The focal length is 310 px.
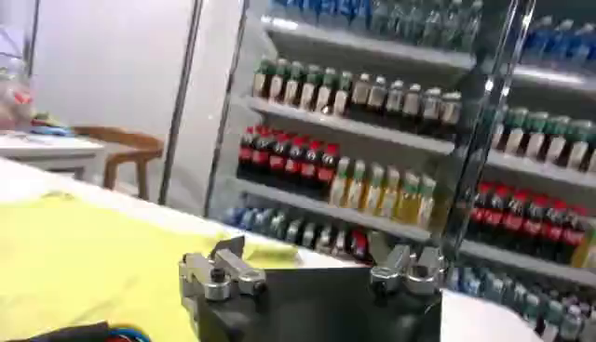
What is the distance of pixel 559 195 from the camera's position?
115.4 centimetres

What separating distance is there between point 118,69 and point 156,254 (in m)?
2.275

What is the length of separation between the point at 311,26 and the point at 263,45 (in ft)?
0.823

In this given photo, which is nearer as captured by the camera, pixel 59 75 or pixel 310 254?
pixel 310 254

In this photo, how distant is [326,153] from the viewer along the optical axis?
1.139 metres

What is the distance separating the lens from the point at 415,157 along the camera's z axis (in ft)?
4.139

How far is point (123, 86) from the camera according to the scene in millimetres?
2172

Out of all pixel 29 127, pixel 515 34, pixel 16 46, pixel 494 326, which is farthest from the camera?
pixel 16 46

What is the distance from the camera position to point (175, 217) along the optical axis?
19.08 inches

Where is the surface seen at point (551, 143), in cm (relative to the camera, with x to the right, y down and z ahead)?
(85.7, -11.5, 104.4)

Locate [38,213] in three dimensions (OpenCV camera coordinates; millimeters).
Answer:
(-355, 49, 412)

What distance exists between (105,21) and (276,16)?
1.581 meters

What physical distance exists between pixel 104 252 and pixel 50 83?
2.695 meters

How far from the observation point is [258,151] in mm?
1173

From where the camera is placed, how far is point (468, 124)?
1134 millimetres

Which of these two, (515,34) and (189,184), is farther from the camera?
(189,184)

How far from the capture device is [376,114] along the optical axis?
1.251m

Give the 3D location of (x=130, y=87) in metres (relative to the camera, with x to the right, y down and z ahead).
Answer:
(-1.205, -0.630, 2.158)

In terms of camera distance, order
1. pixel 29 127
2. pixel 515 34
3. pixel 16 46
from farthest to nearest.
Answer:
pixel 16 46
pixel 515 34
pixel 29 127

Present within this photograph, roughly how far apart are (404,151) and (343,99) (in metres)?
0.330

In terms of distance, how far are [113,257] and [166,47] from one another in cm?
206.6

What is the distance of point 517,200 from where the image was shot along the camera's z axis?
3.400 feet

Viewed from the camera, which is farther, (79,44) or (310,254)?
(79,44)
